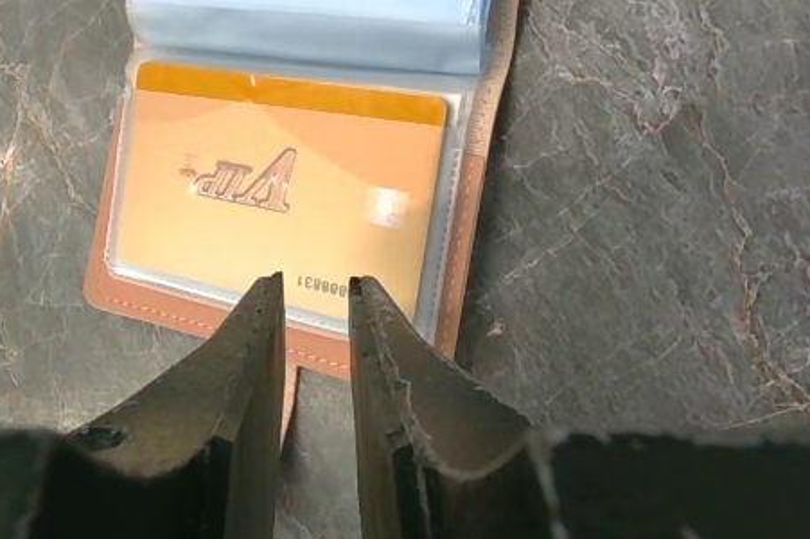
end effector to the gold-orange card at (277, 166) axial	1.7 in
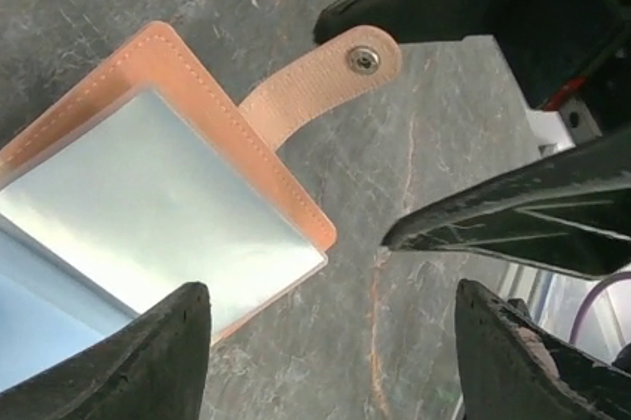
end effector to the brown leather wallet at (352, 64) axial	3.3 in
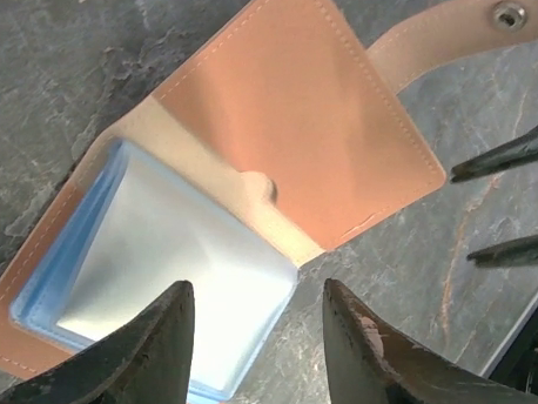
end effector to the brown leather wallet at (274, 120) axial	2.2 in
